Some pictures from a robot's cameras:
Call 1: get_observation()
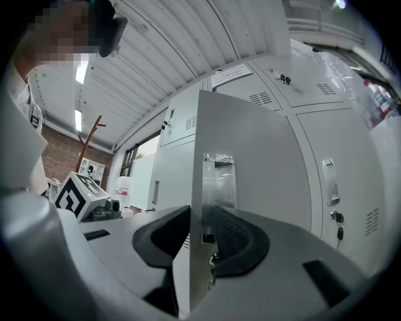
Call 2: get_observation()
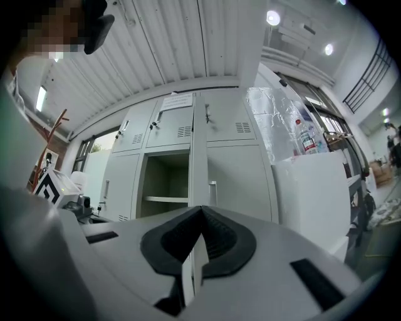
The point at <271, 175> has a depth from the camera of 13.0 inches.
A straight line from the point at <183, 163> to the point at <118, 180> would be 16.6 inches long.
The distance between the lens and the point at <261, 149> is 14.9 inches.
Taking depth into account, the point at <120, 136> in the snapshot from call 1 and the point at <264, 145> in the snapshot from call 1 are 163.8 inches apart.
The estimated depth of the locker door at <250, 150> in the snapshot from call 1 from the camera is 5.1 inches.
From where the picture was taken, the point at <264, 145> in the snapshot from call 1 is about 5.3 inches away.
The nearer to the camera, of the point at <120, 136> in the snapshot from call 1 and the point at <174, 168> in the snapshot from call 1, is the point at <174, 168> in the snapshot from call 1.
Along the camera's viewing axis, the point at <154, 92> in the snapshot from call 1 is 59.8 inches out.
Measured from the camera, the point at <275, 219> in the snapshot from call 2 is 10.5 inches away.
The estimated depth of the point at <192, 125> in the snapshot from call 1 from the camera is 15.7 inches.
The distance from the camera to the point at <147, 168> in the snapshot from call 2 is 18.0 inches.
